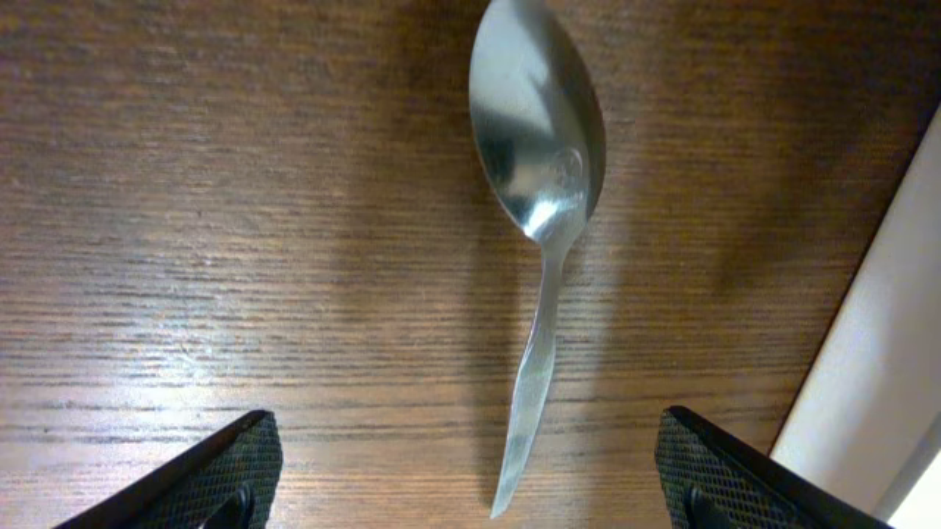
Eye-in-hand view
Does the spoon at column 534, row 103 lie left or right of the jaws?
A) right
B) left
A) right
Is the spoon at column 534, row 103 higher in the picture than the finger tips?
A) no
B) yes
B) yes
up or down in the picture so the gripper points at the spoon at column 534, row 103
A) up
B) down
A) up
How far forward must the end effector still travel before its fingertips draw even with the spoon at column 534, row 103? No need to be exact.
2 centimeters
